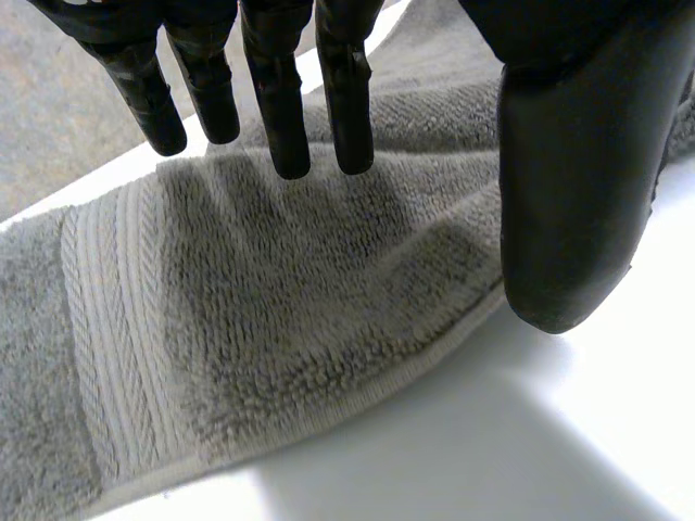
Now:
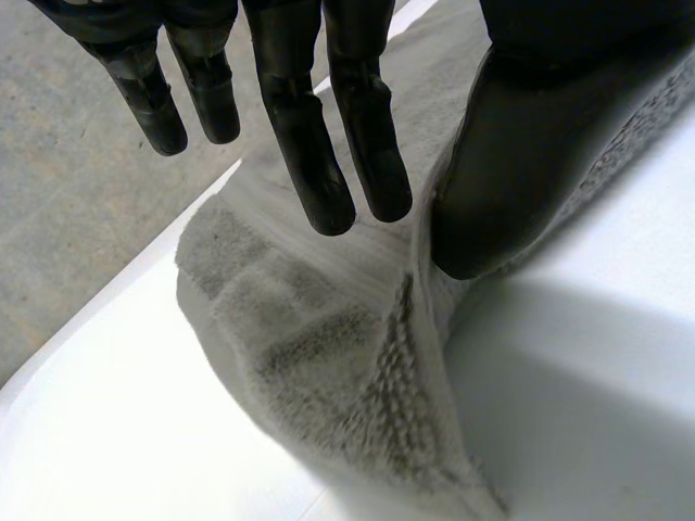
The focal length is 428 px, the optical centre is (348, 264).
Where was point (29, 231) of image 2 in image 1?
out of view
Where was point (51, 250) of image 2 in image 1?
[10, 148]
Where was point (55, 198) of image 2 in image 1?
[22, 103]
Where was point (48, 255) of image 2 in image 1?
[6, 152]
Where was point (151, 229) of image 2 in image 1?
[107, 153]
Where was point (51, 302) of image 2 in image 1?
[2, 194]
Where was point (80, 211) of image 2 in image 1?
[44, 120]
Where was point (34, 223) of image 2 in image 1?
out of view
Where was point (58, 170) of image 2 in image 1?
[28, 79]
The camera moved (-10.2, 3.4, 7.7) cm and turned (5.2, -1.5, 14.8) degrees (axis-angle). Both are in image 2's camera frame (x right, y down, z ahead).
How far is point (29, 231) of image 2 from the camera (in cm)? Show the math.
Same point in image 1: out of view, so can't triangulate
Depth by eye ≈ 52.2 cm
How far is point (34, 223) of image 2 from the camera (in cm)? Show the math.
Same point in image 1: out of view, so can't triangulate
Depth by eye ≈ 52.3 cm
